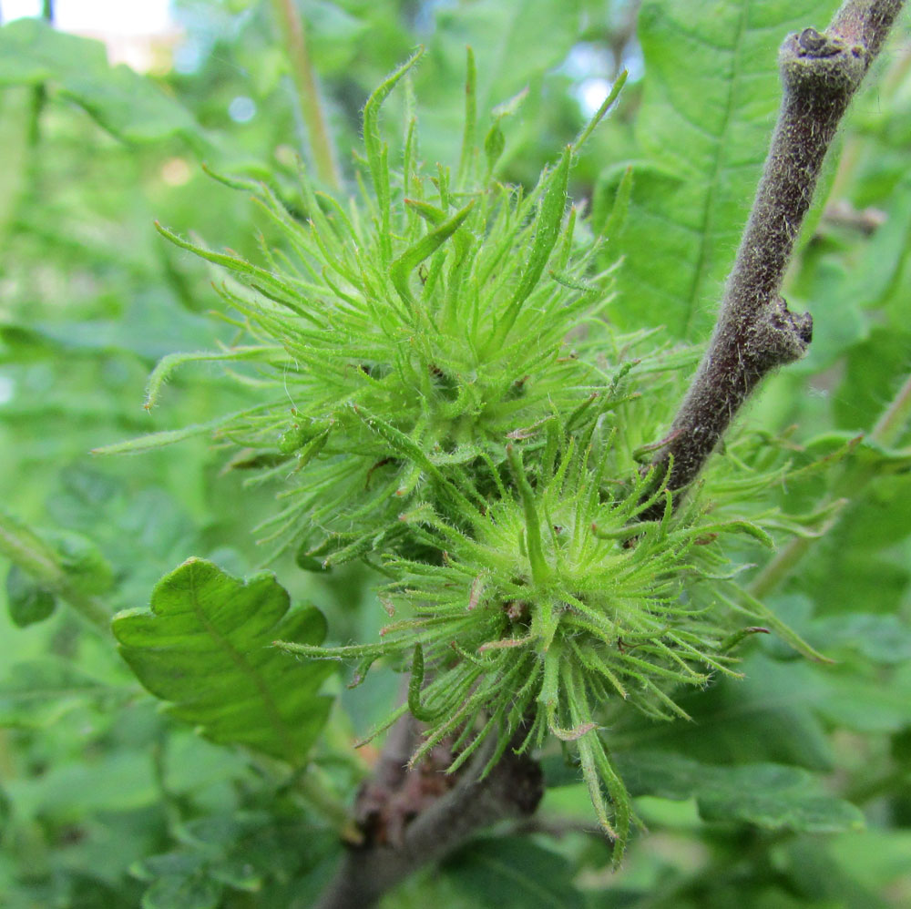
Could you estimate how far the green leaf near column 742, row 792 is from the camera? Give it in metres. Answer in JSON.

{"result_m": 0.088}

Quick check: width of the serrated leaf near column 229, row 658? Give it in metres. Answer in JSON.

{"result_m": 0.013}

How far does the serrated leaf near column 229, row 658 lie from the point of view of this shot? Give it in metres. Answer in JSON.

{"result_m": 0.083}

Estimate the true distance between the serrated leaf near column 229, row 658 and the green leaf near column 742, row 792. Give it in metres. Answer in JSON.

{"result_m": 0.034}

